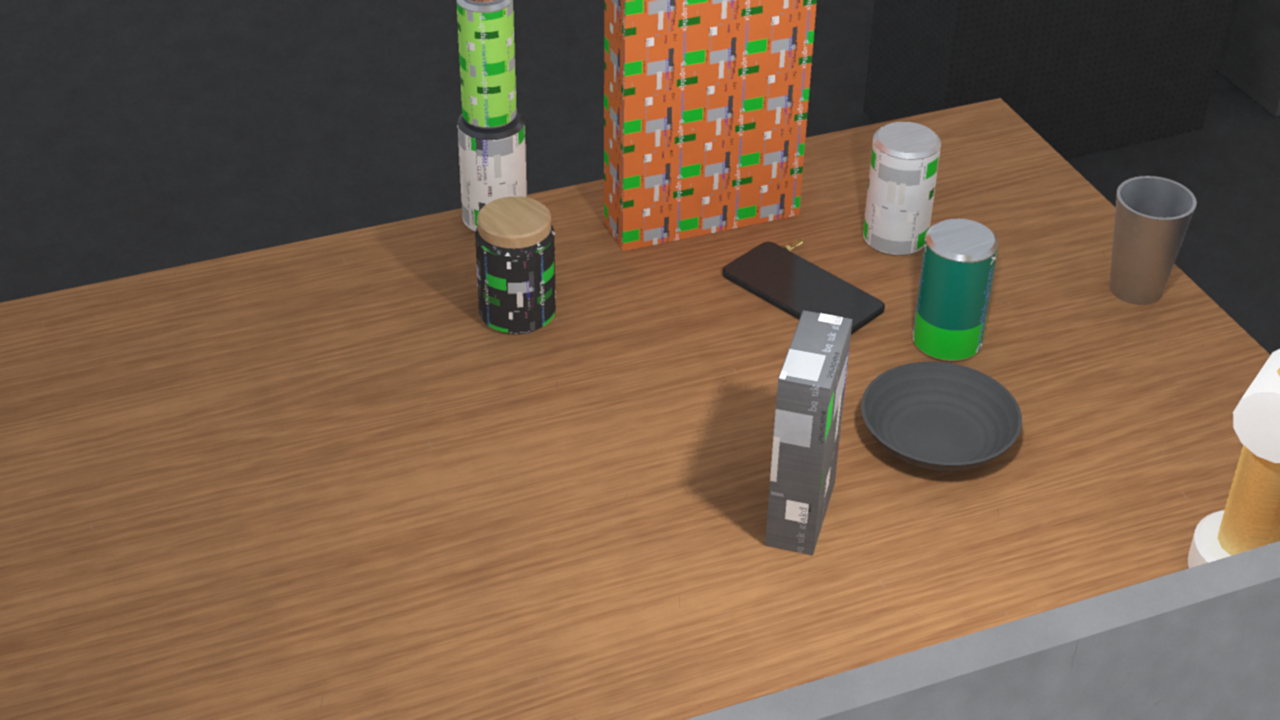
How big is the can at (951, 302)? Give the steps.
True span ≈ 13.4 cm
Edges: (942, 360), (965, 219)
Apparent span = √((965 - 942)² + (360 - 219)²) = 143 px
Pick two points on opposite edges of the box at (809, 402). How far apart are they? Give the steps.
True span ≈ 20.0 cm
Edges: (793, 550), (819, 313)
Apparent span = √((819 - 793)² + (550 - 313)²) = 238 px
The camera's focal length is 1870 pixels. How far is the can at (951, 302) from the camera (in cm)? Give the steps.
Distance = focal length × true span / apparent span = 1870 × 13.4 / 143 = 175.2 cm
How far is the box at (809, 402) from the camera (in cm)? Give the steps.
Distance = focal length × true span / apparent span = 1870 × 20.0 / 238 = 157.1 cm
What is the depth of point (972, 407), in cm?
168.3
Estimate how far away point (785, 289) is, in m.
1.820
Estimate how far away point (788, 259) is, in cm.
186.0
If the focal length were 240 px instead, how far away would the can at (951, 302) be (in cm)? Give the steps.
Distance = focal length × true span / apparent span = 240 × 13.4 / 143 = 22.5 cm
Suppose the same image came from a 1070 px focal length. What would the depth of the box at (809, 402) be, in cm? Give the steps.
Distance = focal length × true span / apparent span = 1070 × 20.0 / 238 = 89.9 cm
